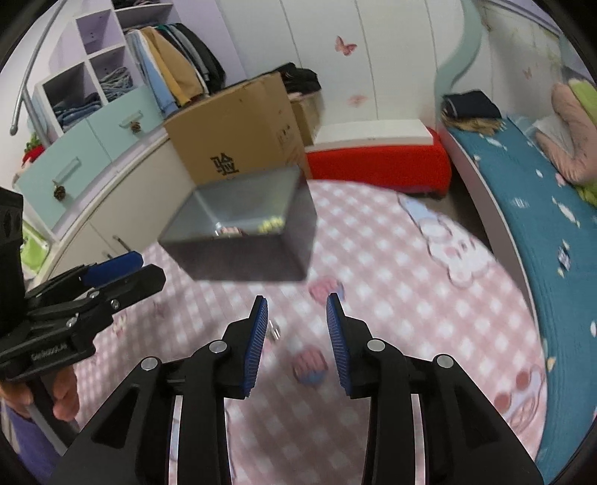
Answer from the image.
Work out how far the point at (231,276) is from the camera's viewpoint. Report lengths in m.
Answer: 0.228 meters.
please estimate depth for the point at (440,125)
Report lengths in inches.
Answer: 40.4 inches.
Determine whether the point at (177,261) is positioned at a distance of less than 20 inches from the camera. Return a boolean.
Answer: True
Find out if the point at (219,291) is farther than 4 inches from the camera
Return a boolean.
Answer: True
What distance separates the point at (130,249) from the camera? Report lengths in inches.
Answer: 27.9 inches.
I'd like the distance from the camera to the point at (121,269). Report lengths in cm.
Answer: 15.8 centimeters.
